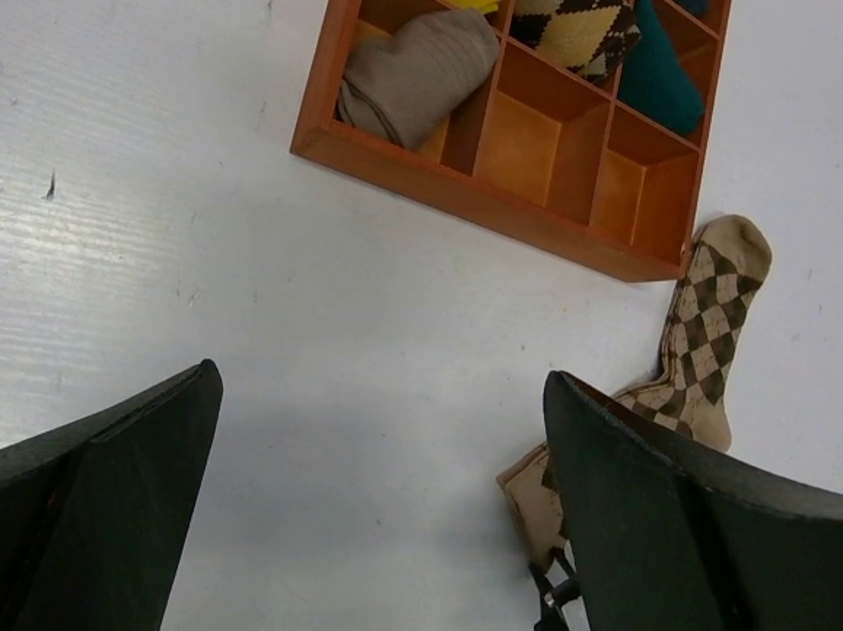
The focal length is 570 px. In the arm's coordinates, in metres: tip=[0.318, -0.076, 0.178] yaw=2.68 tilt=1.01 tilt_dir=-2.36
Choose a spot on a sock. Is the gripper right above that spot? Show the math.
Sock: at (705, 324)
Spot straight below the gripper: (246, 360)
Gap right in the image: about 0.346 m
Gap up in the image: about 0.027 m
Image right, in the arm's axes = (cos(yaw), sin(yaw)) = (cos(2.68), sin(2.68)) = (-0.895, 0.445)
Image up, in the arm's axes = (-sin(yaw), cos(yaw)) = (-0.445, -0.895)
Move = gap right * image right + gap up * image up = 0.346 * (-0.895, 0.445) + 0.027 * (-0.445, -0.895) = (-0.322, 0.130) m
Goal = tip + move = (0.318, -0.076) + (-0.322, 0.130) = (-0.004, 0.054) m
Length of the move = sqrt((-0.322)^2 + 0.130^2) = 0.347 m
Lined up (within 0.02 m)? 0.347 >= 0.02, so no
